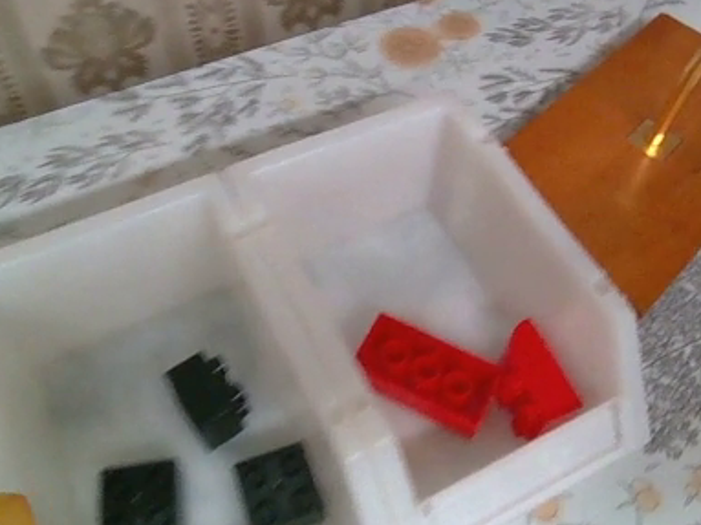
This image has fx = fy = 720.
The gap between the jaw tips and the orange board at (647,171) is about 14.1 inches.
Measured against the claw, the white tray at (335,171) lies left.
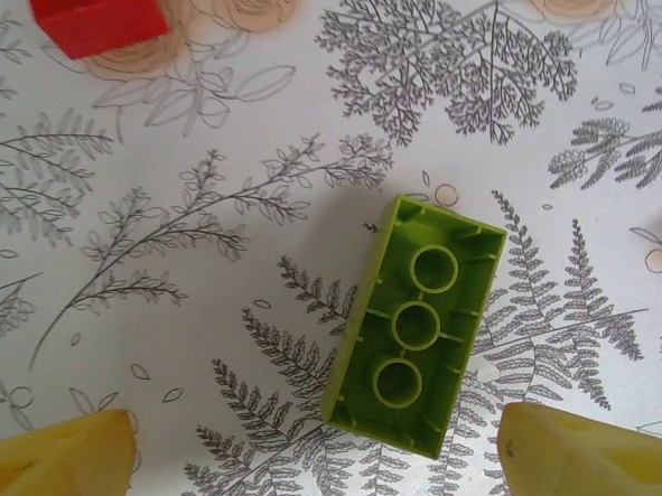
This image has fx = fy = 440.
The gap between the jaw tips and the upturned lime brick at (416,325) is about 1.9 inches.
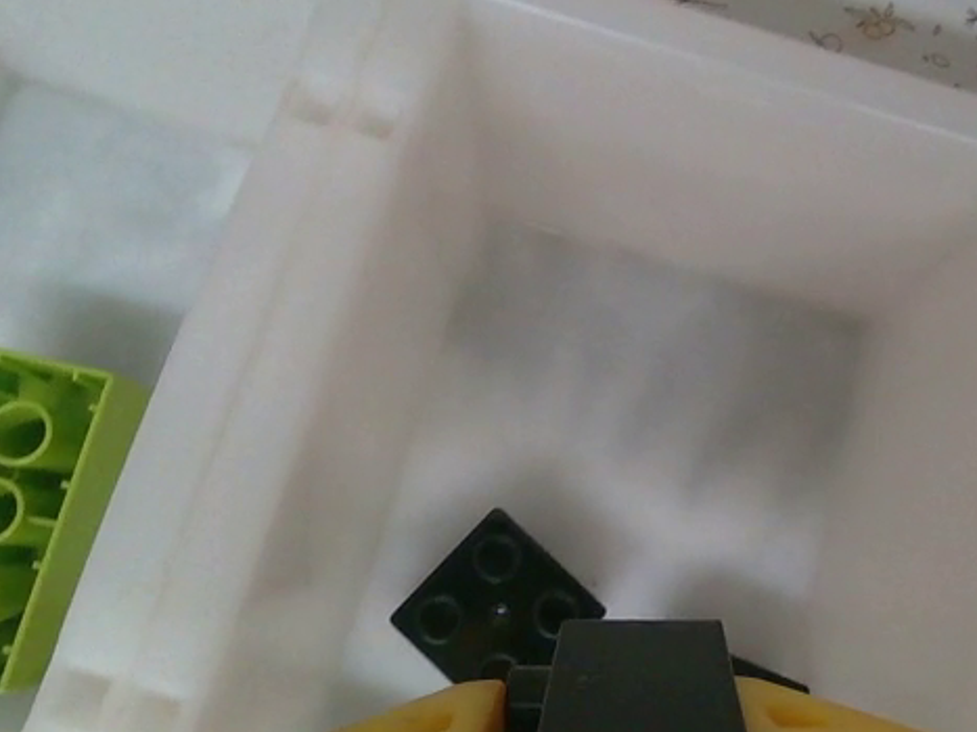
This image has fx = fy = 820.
The gap between the jaw tips and the tray at (764,139) is about 3.9 inches.
